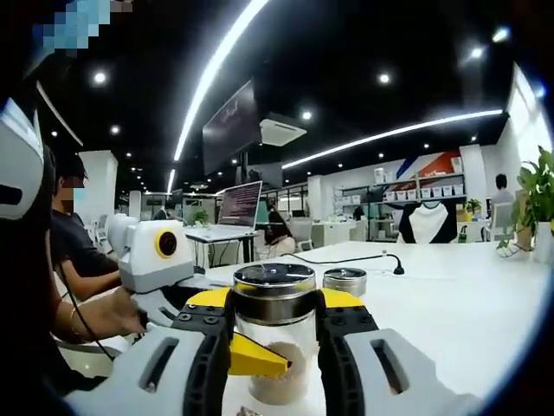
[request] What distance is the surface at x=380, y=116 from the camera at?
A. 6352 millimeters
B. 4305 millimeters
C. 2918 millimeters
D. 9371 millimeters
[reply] C.
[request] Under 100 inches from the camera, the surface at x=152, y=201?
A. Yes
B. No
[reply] B.
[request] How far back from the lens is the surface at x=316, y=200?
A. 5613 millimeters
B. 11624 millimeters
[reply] A.
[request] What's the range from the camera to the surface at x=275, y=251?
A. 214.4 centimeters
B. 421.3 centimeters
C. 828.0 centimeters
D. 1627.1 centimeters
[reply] A.
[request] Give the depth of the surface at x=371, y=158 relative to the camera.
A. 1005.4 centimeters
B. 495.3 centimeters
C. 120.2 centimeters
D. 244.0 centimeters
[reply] B.
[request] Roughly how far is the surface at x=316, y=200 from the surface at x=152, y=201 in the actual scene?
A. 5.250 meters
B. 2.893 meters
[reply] A.
